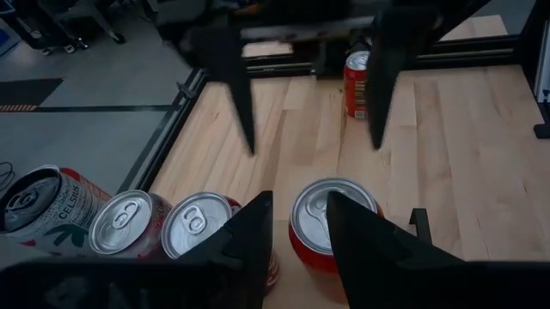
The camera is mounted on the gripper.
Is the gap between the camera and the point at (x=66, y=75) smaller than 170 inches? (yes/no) yes
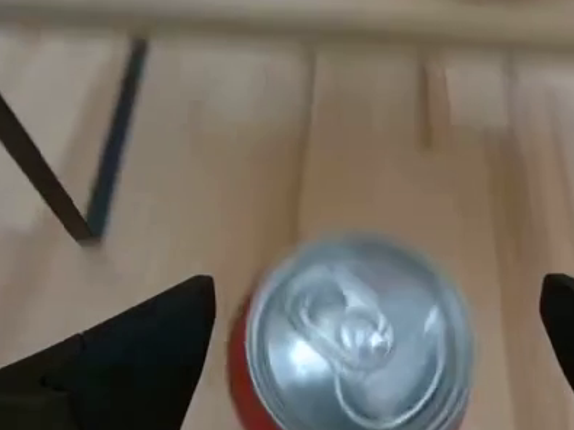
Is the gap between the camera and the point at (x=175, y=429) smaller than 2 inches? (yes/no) no
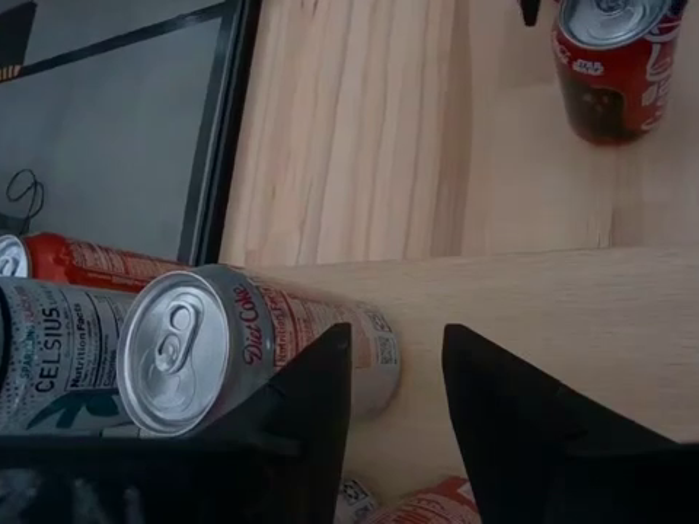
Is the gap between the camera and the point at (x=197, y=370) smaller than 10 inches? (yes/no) yes
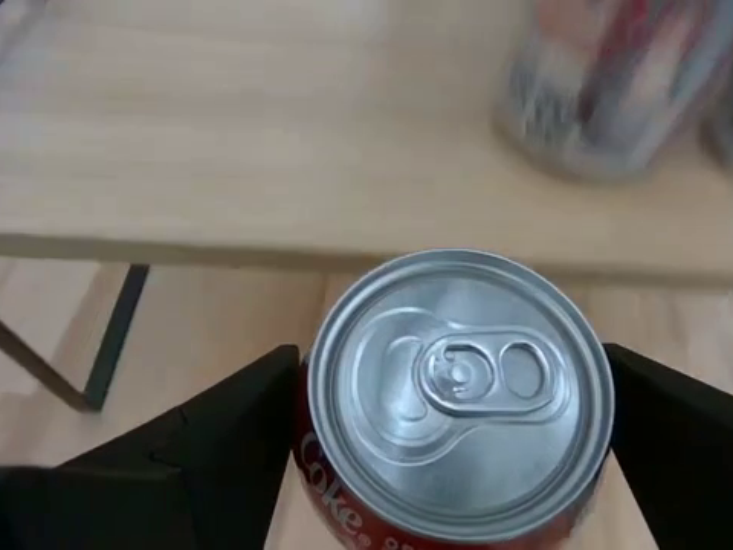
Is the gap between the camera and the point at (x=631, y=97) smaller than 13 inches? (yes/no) yes
